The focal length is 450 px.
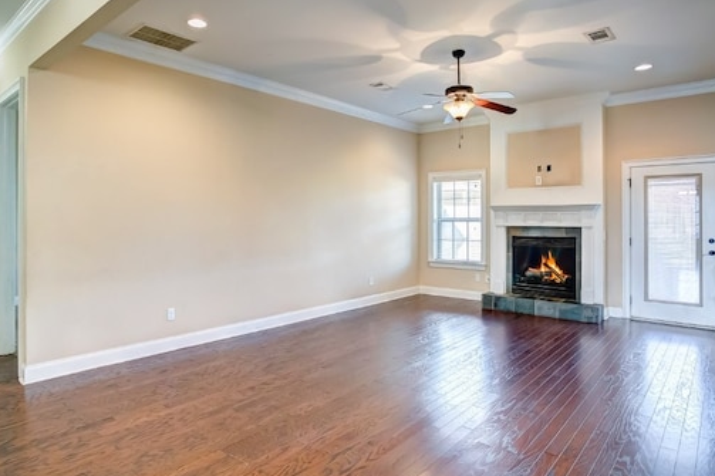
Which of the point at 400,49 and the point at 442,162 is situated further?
the point at 442,162

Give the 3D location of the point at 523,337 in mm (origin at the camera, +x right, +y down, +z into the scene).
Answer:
(1944, 1157, 5417)

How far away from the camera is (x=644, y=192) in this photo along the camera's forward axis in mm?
6228

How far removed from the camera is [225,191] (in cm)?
524

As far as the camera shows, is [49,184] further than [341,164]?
No

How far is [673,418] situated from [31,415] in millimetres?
4475

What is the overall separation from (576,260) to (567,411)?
3.81 meters

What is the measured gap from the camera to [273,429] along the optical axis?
9.93 feet

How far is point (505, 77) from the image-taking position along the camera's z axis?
5.47 m

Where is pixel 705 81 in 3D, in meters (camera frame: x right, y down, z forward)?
(4.34, -1.96, 5.68)

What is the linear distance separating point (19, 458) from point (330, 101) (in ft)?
17.4

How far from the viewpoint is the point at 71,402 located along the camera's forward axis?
3.42 m

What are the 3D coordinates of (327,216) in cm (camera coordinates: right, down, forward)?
(-44, -32, 655)

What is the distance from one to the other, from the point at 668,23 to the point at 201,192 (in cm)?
481

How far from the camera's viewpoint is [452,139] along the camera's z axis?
798cm

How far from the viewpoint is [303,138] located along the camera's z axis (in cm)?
618

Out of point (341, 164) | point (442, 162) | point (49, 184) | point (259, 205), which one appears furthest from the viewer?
point (442, 162)

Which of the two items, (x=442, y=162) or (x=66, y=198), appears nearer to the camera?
(x=66, y=198)

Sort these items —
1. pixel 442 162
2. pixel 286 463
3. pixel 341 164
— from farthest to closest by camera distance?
pixel 442 162 > pixel 341 164 > pixel 286 463

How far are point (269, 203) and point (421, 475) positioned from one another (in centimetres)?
394

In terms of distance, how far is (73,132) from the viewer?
400 centimetres

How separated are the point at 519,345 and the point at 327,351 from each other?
2.10 meters

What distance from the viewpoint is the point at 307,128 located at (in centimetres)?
624
